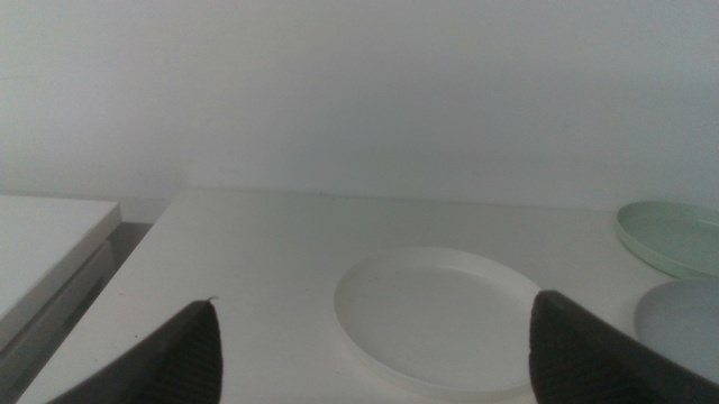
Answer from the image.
- The white bowl located at column 437, row 314 right of the gripper? (yes/no)
- yes
- fingers to the grey bowl located at column 685, row 320 how far
Measure in centimeters.
- approx. 44.7 centimeters
- How far away does the white bowl located at column 437, row 314 sit from the point where this was shot (centimeters)?
- approx. 44.0 centimeters
